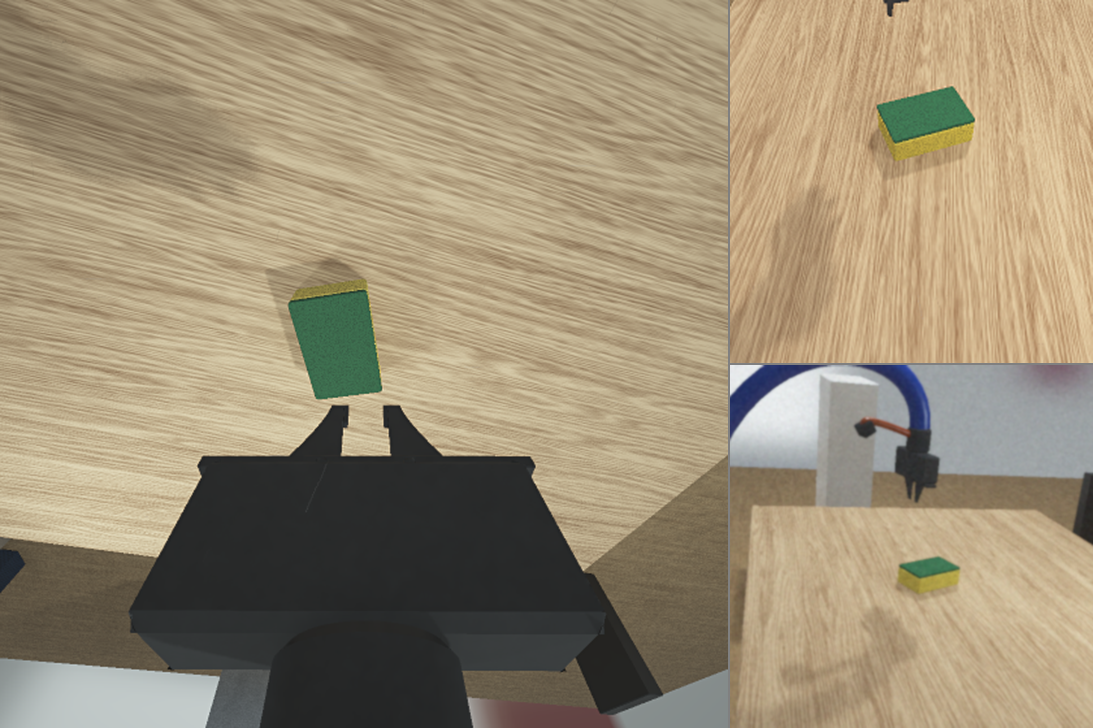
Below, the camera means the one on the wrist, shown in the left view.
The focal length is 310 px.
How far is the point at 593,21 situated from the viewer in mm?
216

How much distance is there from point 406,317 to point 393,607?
28.1cm

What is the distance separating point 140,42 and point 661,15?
0.367 meters

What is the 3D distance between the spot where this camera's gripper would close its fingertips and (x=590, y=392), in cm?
35.3

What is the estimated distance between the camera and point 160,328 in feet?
1.113

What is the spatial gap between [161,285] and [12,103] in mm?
158

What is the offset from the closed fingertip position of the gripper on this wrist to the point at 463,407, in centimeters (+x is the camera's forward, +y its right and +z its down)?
(22.8, 12.6, 3.2)

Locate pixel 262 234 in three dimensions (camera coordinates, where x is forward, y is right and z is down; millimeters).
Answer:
(289, -94, -121)

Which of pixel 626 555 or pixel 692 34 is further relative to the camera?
pixel 626 555

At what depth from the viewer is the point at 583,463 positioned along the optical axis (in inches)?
17.71

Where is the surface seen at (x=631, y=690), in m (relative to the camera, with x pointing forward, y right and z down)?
(1.660, 1.435, 1.756)

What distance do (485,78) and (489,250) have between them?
0.415 ft

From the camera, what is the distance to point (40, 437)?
425 mm

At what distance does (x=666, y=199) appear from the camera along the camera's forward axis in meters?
0.274

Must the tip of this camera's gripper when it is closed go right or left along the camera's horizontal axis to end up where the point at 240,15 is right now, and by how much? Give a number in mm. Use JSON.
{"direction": "left", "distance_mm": 87}

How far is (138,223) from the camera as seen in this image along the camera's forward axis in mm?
285

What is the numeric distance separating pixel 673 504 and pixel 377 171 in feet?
7.836

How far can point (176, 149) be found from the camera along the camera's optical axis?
25.5 centimetres

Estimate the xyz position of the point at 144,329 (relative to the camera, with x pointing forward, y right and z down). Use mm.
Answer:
(340, -241, -38)

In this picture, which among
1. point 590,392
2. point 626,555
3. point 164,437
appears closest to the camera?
point 590,392

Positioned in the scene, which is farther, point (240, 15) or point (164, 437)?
point (164, 437)

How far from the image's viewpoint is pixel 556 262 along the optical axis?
0.302 meters

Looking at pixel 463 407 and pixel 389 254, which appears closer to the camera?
pixel 389 254

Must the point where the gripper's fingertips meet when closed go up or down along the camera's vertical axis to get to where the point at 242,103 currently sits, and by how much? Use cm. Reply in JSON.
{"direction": "up", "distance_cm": 22.6}

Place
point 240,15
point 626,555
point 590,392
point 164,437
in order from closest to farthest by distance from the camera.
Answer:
point 240,15 < point 590,392 < point 164,437 < point 626,555

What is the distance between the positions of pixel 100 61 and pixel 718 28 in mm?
445

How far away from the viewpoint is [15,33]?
0.722 ft
